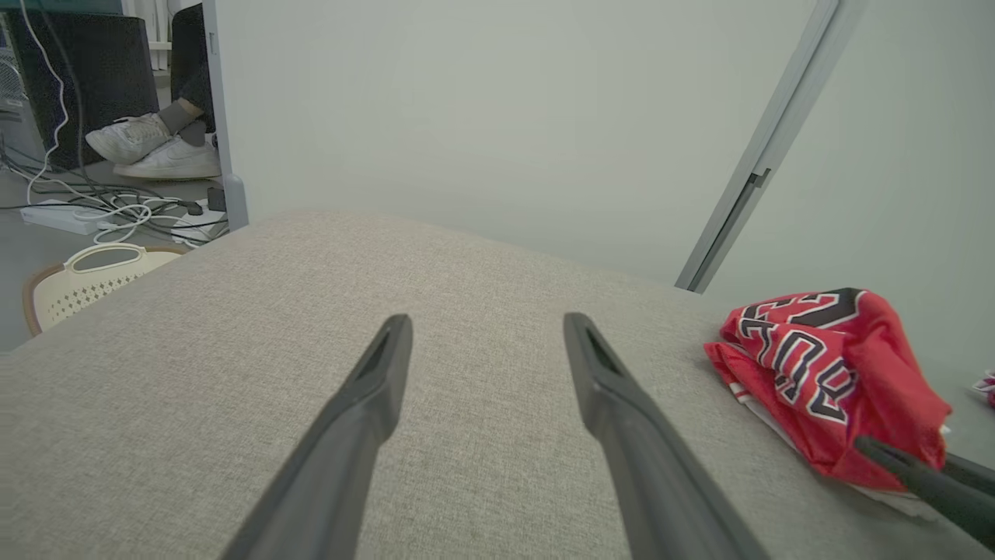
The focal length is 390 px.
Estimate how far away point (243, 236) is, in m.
0.39
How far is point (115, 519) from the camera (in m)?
0.16
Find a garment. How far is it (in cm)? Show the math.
Pixel: (824, 374)
Opposite edges: (792, 447), (902, 324)
Apparent span = √((902 − 792)² + (447 − 324)²) = 165 px
True span ≈ 11.0 cm
Distance = focal length × true span / apparent span = 390 × 11.0 / 165 = 26.0 cm
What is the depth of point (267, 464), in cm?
18.7
